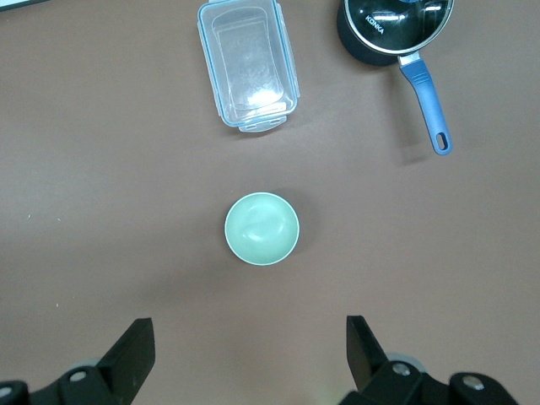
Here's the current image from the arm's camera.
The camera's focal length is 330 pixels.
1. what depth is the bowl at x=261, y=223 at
0.631 m
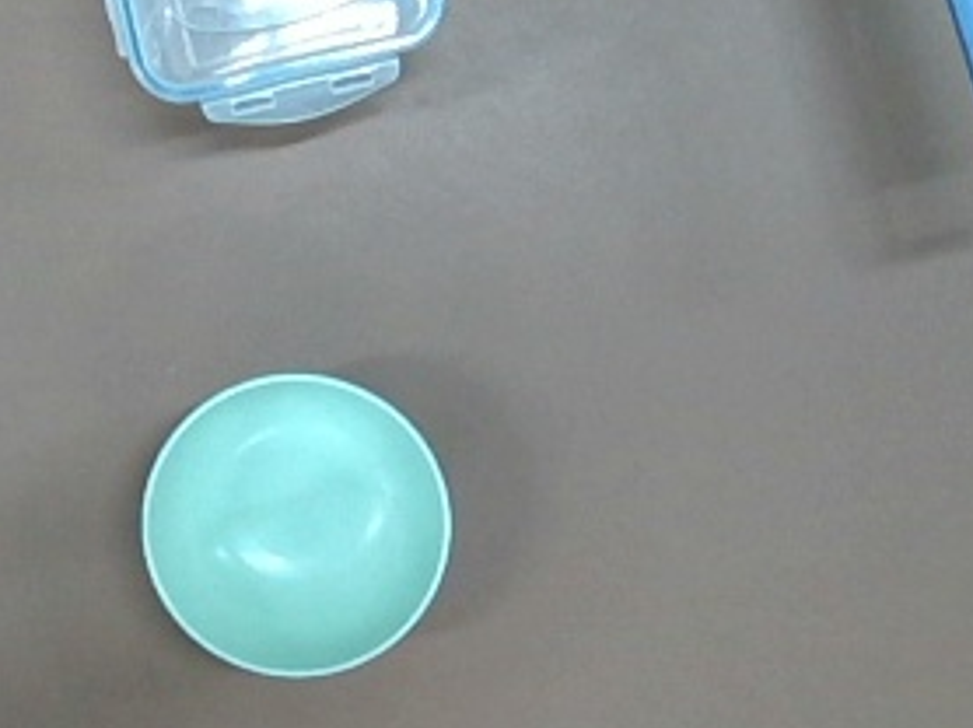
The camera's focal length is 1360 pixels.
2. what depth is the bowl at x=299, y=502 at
0.631 m
